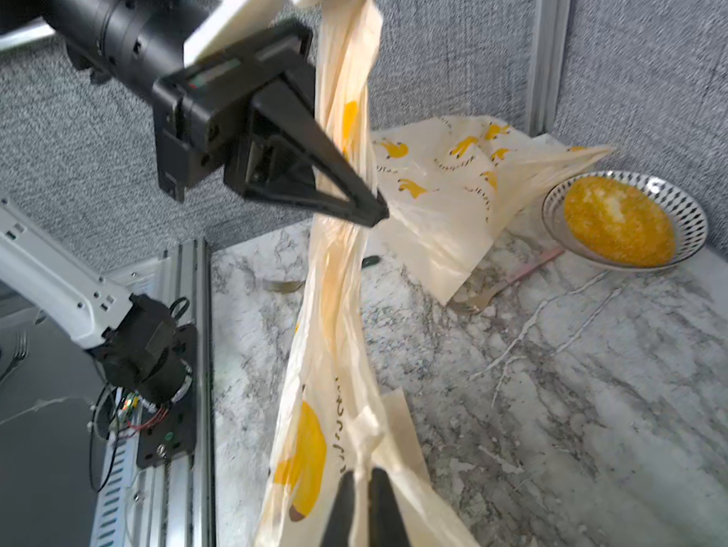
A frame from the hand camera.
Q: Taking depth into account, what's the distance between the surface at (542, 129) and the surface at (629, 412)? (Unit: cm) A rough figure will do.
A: 62
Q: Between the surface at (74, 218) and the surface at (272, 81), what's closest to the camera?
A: surface at (272, 81)
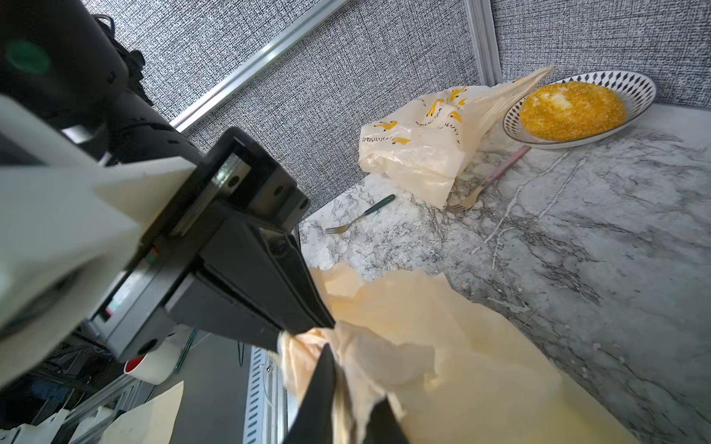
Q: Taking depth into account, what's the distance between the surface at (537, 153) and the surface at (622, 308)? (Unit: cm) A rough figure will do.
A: 30
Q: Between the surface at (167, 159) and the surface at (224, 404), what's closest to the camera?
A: surface at (167, 159)
